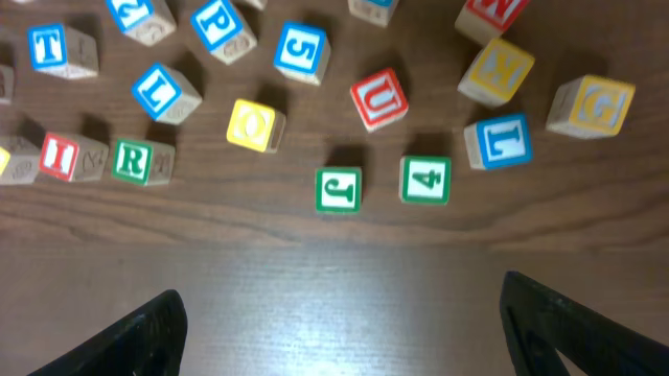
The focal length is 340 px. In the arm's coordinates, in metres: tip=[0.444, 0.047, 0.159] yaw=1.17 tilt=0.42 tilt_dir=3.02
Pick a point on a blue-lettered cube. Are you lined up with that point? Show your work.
Blue-lettered cube: pixel (165, 94)
Going straight down, the gripper lands at: (358, 227)
Error right in the image ~ -0.137 m
Error up in the image ~ 0.097 m
Image right, in the arm's axes = (cos(yaw), sin(yaw)) = (cos(1.17), sin(1.17)) = (0.390, 0.921)
Image up, in the arm's axes = (-sin(yaw), cos(yaw)) = (-0.921, 0.390)
Move = error right * image right + error up * image up = -0.137 * (0.390, 0.921) + 0.097 * (-0.921, 0.390) = (-0.143, -0.088) m
Goal = tip + move = (0.444, 0.047) + (-0.143, -0.088) = (0.301, -0.041) m
Distance to move = sqrt((-0.143)**2 + (-0.088)**2) = 0.168 m
Lined up (within 0.02 m)? 0.168 >= 0.02, so no
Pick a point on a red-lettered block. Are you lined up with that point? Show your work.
Red-lettered block: pixel (377, 94)
Going straight down, the gripper lands at: (358, 227)
Error right in the image ~ 0.014 m
Error up in the image ~ 0.093 m
Image right, in the arm's axes = (cos(yaw), sin(yaw)) = (cos(1.17), sin(1.17)) = (0.390, 0.921)
Image up, in the arm's axes = (-sin(yaw), cos(yaw)) = (-0.921, 0.390)
Move = error right * image right + error up * image up = 0.014 * (0.390, 0.921) + 0.093 * (-0.921, 0.390) = (-0.080, 0.049) m
Goal = tip + move = (0.444, 0.047) + (-0.080, 0.049) = (0.364, 0.096) m
Distance to move = sqrt((-0.080)**2 + 0.049**2) = 0.094 m
Lined up (within 0.02 m)? 0.094 >= 0.02, so no
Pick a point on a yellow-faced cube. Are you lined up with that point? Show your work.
Yellow-faced cube: pixel (496, 74)
Going straight down, the gripper lands at: (358, 227)
Error right in the image ~ 0.087 m
Error up in the image ~ 0.104 m
Image right, in the arm's axes = (cos(yaw), sin(yaw)) = (cos(1.17), sin(1.17)) = (0.390, 0.921)
Image up, in the arm's axes = (-sin(yaw), cos(yaw)) = (-0.921, 0.390)
Move = error right * image right + error up * image up = 0.087 * (0.390, 0.921) + 0.104 * (-0.921, 0.390) = (-0.062, 0.121) m
Goal = tip + move = (0.444, 0.047) + (-0.062, 0.121) = (0.382, 0.168) m
Distance to move = sqrt((-0.062)**2 + 0.121**2) = 0.136 m
Lined up (within 0.02 m)? 0.136 >= 0.02, so no
